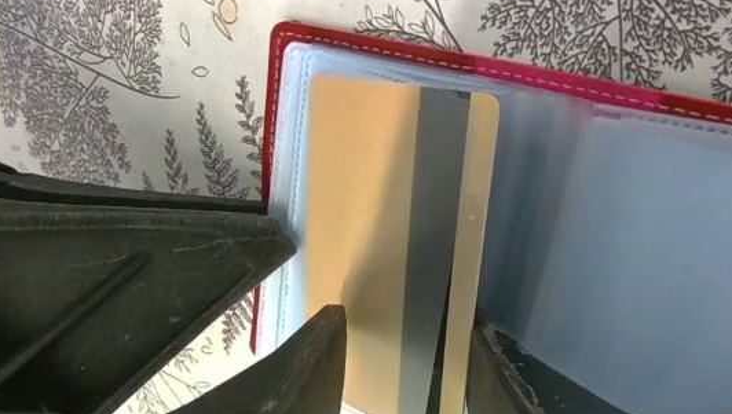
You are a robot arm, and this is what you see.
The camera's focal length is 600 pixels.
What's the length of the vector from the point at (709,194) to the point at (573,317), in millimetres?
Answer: Around 37 mm.
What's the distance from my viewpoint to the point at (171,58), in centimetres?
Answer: Around 19.3 cm.
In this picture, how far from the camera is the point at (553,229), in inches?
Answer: Around 4.9 in.
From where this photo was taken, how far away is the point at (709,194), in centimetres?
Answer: Around 10.5 cm.
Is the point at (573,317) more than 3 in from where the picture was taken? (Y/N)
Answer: Y.
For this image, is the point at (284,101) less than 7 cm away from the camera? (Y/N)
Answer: N.
